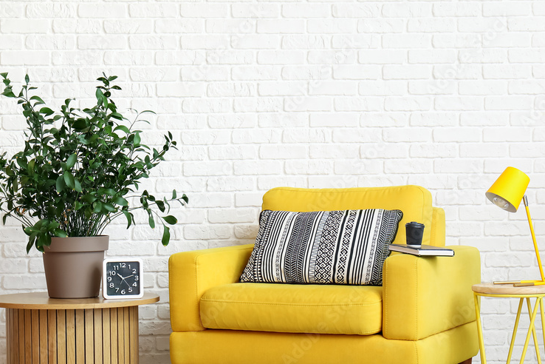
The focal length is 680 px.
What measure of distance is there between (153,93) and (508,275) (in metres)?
1.99

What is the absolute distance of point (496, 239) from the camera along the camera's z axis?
341 centimetres

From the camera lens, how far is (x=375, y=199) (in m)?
3.09

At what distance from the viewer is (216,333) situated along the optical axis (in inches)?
104

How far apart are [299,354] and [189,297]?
0.49 meters

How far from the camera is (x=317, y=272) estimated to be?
2797 millimetres

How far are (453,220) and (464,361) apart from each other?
77 centimetres

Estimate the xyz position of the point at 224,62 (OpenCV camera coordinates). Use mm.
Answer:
(-244, -601, 3458)

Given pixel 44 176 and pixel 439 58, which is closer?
pixel 44 176

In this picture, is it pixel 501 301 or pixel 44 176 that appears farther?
pixel 501 301

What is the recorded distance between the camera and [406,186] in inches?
120

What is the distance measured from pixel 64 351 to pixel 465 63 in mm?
2333

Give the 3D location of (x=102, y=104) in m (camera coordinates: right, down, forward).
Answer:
(-0.68, -0.31, 2.74)

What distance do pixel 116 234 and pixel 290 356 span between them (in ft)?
4.20

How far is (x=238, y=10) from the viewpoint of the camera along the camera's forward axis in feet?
11.4

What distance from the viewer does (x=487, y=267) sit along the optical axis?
341 cm

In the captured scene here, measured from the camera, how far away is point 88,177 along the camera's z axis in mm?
2639

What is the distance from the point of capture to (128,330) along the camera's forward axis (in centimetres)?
269

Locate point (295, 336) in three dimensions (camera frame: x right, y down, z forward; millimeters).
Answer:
(87, 577, 2536)

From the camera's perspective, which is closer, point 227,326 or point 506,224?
point 227,326

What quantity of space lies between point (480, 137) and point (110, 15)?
1.95 metres
